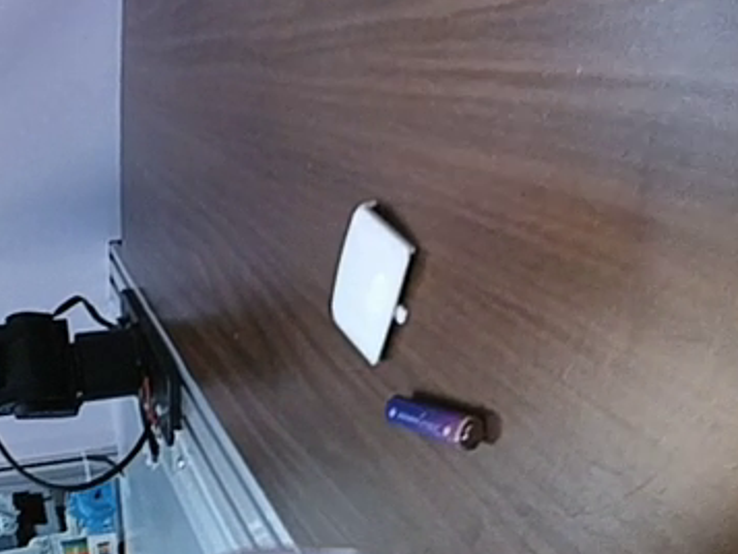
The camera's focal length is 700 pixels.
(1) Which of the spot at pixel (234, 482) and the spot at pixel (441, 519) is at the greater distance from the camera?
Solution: The spot at pixel (234, 482)
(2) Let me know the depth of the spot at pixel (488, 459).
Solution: 20.1 cm
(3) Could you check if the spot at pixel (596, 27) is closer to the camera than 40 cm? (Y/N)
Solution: Y
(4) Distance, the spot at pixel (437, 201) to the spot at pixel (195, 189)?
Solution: 26.7 cm
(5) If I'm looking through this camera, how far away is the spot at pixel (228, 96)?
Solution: 37.4 cm
